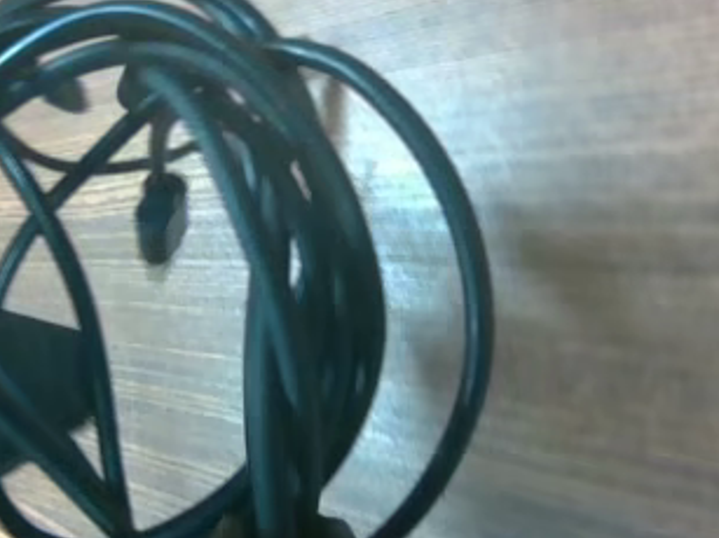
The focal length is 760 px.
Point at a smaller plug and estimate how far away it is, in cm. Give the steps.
Pixel: (165, 192)
Endpoints: (162, 174), (162, 263)
Size in the image = 263 - 174 = 89 px
Real size ≈ 3.3 cm
Depth = focal length · real size / size in the image = 760 · 3.3 / 89 = 28.2 cm
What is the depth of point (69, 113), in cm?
34.0
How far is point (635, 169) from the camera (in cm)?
16.3
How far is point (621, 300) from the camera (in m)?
0.159
